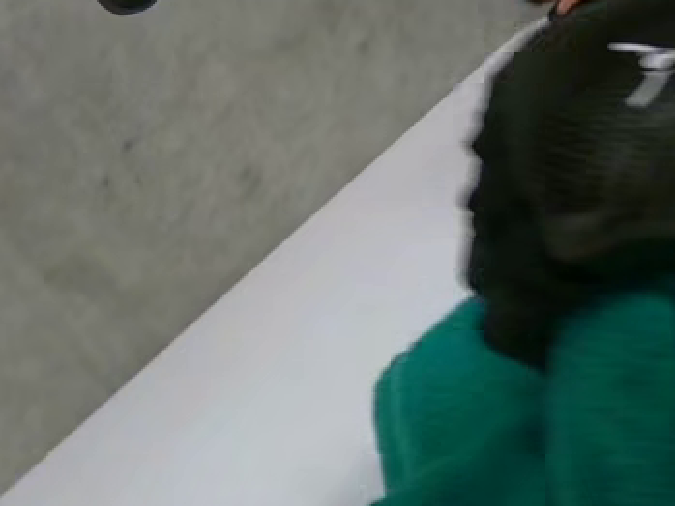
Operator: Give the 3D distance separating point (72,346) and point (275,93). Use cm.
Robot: 30.6 centimeters
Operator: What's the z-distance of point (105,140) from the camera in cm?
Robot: 70.0 centimeters
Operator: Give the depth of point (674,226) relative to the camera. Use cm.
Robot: 17.4 centimeters
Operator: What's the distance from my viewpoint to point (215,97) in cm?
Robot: 74.8 centimeters
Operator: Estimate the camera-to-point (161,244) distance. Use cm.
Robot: 73.0 centimeters
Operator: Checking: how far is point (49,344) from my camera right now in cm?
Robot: 68.6 centimeters
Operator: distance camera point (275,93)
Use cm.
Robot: 78.0 centimeters
